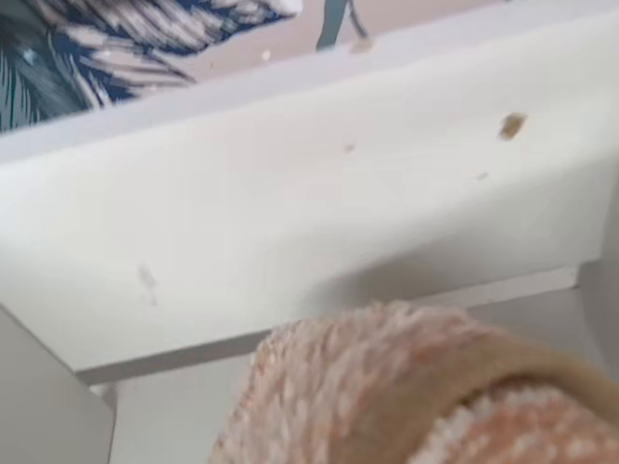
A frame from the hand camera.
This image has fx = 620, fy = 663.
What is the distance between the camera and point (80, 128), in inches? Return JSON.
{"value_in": 6.1}
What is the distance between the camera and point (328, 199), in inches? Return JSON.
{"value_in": 6.7}
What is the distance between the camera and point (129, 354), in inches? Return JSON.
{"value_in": 8.2}
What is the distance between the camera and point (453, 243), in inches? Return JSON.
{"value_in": 7.3}
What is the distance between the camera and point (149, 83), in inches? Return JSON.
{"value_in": 19.0}
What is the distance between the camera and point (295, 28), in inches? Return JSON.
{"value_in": 18.6}
